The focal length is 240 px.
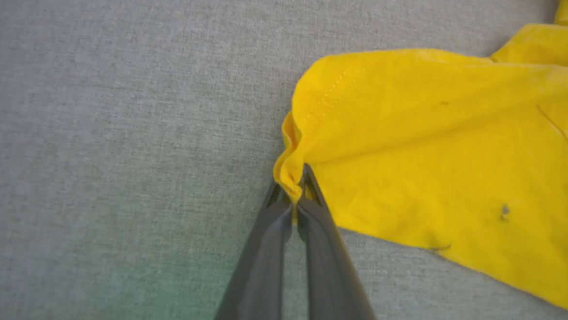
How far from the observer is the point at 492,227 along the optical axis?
11.4cm

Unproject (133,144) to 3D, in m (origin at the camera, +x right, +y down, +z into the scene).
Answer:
(-0.067, -0.007, 0.104)

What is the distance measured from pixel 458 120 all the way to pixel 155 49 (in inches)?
6.22

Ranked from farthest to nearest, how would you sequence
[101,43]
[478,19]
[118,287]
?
[478,19] → [101,43] → [118,287]

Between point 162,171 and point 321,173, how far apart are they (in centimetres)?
7.0

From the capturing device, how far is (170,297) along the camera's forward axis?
0.311 ft

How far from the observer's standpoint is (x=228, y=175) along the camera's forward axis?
106 millimetres

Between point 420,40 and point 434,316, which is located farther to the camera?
point 420,40

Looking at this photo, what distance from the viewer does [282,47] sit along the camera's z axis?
12.2 centimetres

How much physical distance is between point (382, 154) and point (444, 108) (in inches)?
1.64

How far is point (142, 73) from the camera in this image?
0.11m

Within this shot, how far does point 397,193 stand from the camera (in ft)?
0.36

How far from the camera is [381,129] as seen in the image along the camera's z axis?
11.2cm

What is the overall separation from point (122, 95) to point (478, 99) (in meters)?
0.18

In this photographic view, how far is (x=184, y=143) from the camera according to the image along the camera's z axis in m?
0.11

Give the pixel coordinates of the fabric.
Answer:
(437,148)

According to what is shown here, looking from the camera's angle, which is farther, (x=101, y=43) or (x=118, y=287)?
(x=101, y=43)

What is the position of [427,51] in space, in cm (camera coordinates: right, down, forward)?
(7.6, -5.7, 12.1)
